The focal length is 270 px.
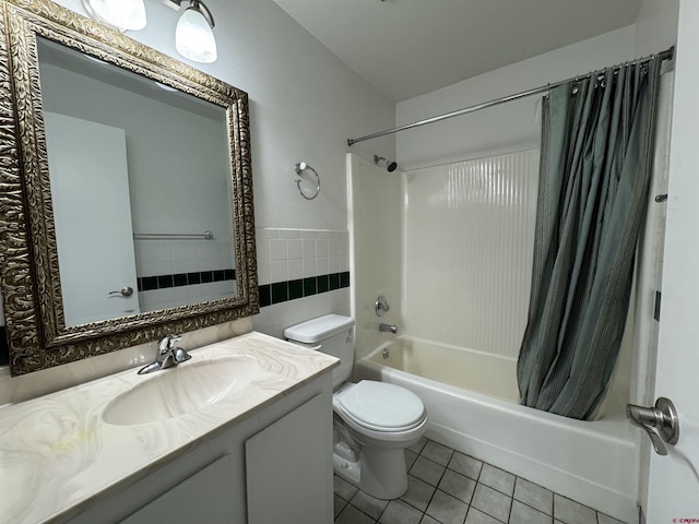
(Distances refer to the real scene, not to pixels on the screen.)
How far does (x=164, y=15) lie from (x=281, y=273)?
1069mm

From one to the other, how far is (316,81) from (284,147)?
51cm

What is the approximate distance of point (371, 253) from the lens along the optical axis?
206cm

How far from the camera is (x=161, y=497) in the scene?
54 cm

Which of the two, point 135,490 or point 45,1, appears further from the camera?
point 45,1

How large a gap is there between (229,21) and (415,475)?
232cm

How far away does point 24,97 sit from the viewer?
709 mm

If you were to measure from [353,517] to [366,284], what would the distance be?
126cm

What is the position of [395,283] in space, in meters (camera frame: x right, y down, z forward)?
(0.40, 0.18, 2.36)

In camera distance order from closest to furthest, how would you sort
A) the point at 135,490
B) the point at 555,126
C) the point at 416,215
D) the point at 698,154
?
the point at 698,154
the point at 135,490
the point at 555,126
the point at 416,215

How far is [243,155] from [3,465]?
1.09 metres

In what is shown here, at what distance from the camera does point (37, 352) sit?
73 cm

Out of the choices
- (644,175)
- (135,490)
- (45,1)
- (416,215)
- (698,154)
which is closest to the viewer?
(698,154)

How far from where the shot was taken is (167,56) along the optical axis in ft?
3.18

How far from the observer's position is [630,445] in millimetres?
1178

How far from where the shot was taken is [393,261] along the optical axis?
232 centimetres

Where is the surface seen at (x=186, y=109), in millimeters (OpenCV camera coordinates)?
(-631, -589, 1051)

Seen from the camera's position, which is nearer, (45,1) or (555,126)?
(45,1)

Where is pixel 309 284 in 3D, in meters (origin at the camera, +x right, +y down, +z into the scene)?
(-0.23, 0.13, 1.54)

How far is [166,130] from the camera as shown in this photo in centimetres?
102

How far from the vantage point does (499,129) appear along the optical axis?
192 cm

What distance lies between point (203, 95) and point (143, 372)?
1.03 metres

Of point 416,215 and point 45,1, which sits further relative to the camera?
point 416,215
